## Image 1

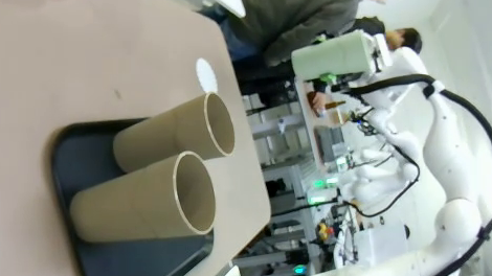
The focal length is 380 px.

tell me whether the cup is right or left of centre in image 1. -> Left
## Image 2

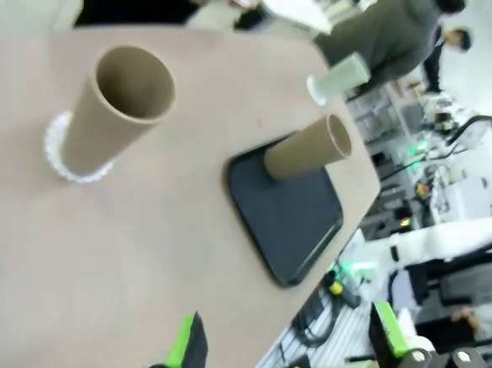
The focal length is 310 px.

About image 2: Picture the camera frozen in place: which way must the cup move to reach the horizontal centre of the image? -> Left
